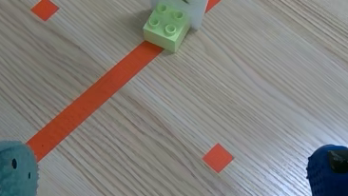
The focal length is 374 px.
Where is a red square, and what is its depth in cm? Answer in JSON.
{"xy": [218, 157], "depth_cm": 31.6}
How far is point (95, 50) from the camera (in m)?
0.338
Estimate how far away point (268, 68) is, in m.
0.348
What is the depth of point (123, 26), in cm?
34.8
